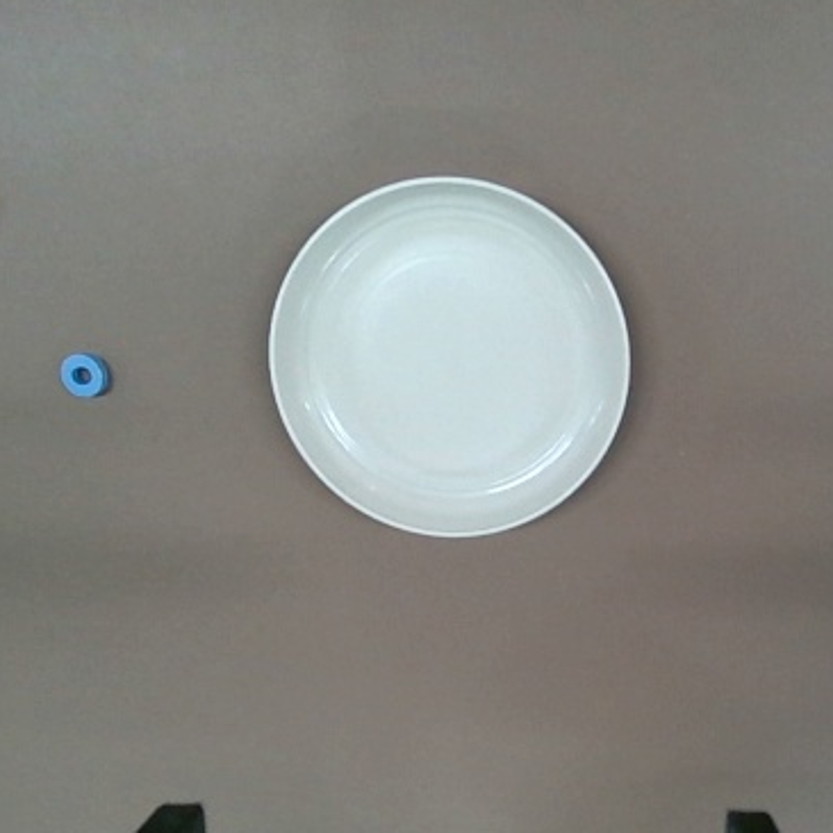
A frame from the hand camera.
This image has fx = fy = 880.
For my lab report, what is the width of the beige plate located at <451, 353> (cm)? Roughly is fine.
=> 20 cm
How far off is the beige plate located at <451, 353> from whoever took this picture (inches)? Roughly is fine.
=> 20 in
